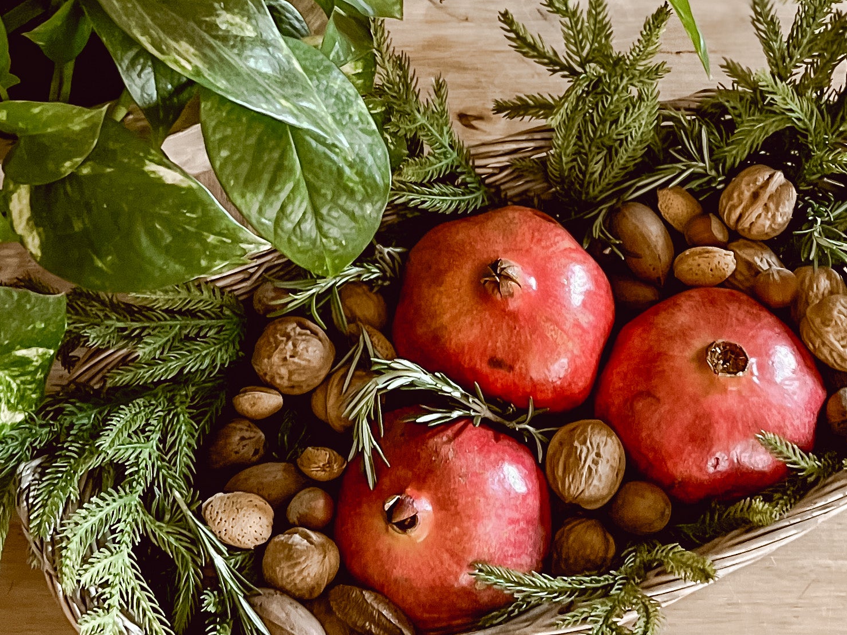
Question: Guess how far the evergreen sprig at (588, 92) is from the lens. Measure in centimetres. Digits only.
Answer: 89.3

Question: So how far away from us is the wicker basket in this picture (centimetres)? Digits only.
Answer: 82.1

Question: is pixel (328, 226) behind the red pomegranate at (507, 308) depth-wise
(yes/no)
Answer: no

